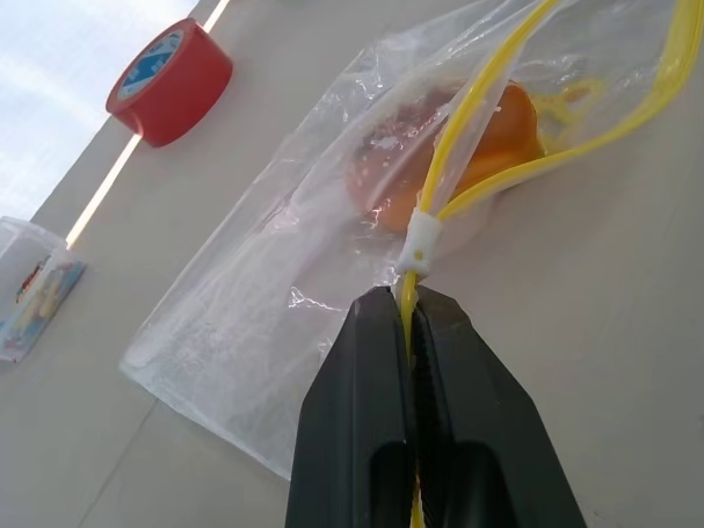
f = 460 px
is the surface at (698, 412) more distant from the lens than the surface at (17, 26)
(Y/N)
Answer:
N
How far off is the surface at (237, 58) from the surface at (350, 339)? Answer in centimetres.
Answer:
42.8
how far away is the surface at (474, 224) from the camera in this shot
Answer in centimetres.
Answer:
16.6
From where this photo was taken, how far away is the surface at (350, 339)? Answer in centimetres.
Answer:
7.5
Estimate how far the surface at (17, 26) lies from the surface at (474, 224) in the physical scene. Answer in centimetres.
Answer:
73.9
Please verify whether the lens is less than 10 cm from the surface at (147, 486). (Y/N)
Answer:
N
